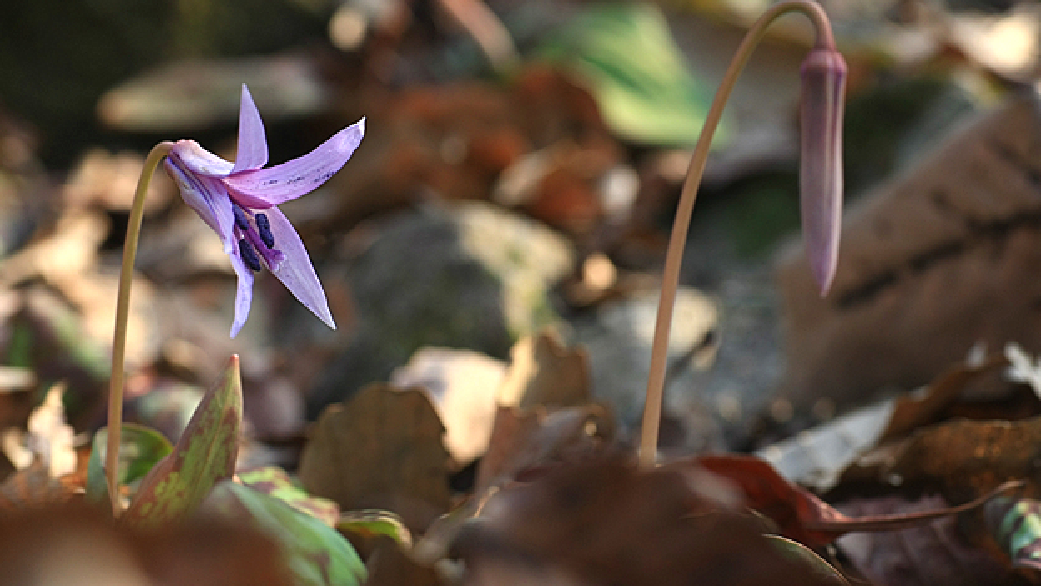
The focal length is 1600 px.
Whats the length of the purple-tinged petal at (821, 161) 42mm
